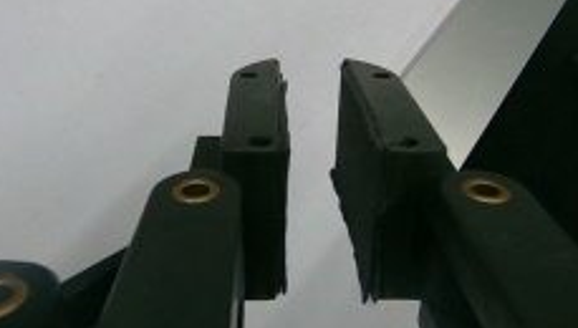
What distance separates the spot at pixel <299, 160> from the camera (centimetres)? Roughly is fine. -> approximately 16 centimetres
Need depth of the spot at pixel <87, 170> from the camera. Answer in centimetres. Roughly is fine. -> approximately 15 centimetres
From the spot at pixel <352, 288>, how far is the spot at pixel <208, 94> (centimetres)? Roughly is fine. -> approximately 7 centimetres
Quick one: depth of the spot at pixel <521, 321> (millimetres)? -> approximately 58 millimetres
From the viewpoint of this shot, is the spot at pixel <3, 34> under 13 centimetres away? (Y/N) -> N
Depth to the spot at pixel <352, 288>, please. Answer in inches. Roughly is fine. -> approximately 6 inches
